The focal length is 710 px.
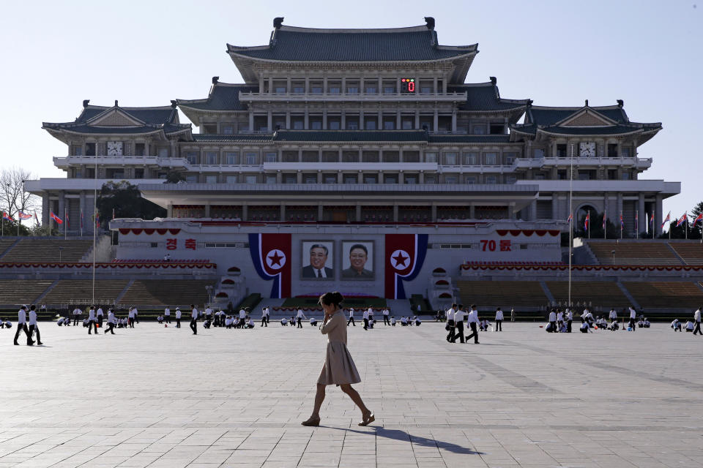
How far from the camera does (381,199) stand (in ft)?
245

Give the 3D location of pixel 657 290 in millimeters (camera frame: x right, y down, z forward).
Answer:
(24907, 4623, 57594)

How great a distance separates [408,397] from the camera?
524 inches

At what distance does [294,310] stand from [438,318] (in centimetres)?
1154

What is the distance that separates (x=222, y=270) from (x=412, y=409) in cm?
5635

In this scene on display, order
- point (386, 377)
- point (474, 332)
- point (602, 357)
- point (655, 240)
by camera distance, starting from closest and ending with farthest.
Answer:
1. point (386, 377)
2. point (602, 357)
3. point (474, 332)
4. point (655, 240)

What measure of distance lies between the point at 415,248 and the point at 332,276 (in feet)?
27.0

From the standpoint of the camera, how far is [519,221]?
226ft

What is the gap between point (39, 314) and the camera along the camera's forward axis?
49312 millimetres

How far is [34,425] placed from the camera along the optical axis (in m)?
10.4

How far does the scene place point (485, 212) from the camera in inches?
3009

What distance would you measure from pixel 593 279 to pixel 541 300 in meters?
8.20

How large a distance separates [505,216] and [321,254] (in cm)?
2234

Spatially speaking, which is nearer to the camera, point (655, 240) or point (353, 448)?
point (353, 448)

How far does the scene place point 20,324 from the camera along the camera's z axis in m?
26.8

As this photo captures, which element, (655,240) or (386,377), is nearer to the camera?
(386,377)

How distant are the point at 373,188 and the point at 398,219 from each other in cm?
523

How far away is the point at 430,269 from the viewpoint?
216 feet

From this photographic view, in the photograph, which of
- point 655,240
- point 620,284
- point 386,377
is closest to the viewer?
point 386,377

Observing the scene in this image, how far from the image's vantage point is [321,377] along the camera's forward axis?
10.5m

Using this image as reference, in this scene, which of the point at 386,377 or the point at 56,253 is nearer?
the point at 386,377

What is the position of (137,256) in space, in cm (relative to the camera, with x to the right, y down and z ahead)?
(-2079, 217, 6862)

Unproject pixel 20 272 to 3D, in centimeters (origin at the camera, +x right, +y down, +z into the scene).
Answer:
(-2916, 339, 6234)
